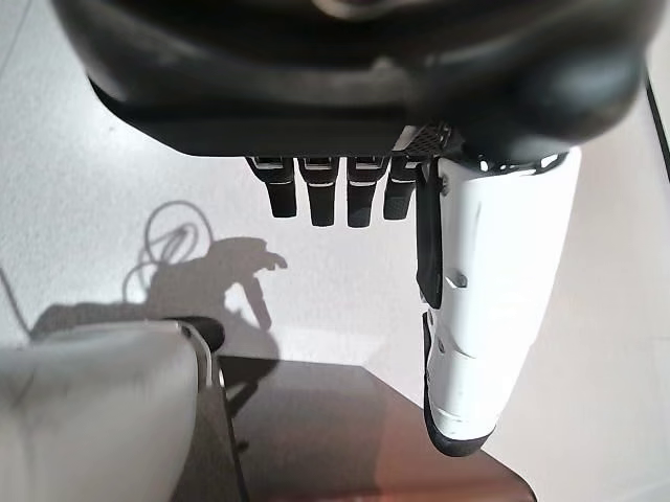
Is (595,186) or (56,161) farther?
(595,186)

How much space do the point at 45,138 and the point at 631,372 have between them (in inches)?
59.26

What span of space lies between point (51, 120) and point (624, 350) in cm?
148.4

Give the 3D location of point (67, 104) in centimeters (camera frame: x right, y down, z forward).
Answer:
(-45.2, -23.2, 55.1)

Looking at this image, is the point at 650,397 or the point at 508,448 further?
the point at 650,397

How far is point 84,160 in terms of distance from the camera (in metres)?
0.54

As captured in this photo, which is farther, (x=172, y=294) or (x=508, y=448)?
(x=508, y=448)

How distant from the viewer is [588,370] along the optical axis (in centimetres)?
93.6

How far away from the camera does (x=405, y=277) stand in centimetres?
76.4

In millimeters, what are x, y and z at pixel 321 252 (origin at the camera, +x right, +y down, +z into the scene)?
(-48, 12, 690)

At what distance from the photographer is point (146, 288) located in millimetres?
541

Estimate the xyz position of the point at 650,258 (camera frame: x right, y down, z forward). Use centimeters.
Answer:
(108.1, 4.3, 120.9)

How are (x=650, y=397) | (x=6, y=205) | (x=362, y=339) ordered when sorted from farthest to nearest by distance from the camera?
(x=650, y=397)
(x=362, y=339)
(x=6, y=205)

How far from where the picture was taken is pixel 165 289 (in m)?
0.55

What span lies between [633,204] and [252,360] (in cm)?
141.7

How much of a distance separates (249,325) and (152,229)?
22.8cm

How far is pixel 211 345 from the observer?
556 mm

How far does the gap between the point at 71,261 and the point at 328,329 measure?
42.5 cm

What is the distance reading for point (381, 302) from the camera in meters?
0.72

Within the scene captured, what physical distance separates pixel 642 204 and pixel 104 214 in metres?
1.66

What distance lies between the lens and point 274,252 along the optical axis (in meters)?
0.65

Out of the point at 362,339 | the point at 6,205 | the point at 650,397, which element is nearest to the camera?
the point at 6,205

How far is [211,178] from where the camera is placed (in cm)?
62.6
